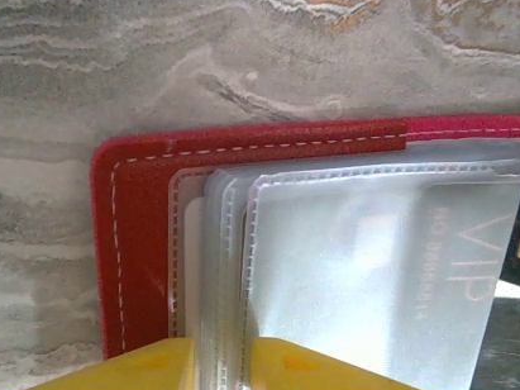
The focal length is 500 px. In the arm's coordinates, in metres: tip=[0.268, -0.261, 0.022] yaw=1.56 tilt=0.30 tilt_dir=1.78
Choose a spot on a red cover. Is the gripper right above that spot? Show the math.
Red cover: pixel (136, 241)
Going straight down, the gripper lands at: (221, 364)
Error right in the image ≈ -0.013 m
Error up in the image ≈ 0.026 m
Image right, in the arm's axes = (cos(yaw), sin(yaw)) = (cos(1.56), sin(1.56)) = (0.011, 1.000)
Image up, in the arm's axes = (-sin(yaw), cos(yaw)) = (-1.000, 0.011)
Move = error right · image right + error up · image up = -0.013 · (0.011, 1.000) + 0.026 · (-1.000, 0.011) = (-0.026, -0.013) m
New position = tip + move = (0.268, -0.261) + (-0.026, -0.013) = (0.242, -0.274) m
Distance to move = √((-0.026)² + (-0.013)²) = 0.029 m
Lined up (within 0.02 m)? 0.029 ≥ 0.02, so no
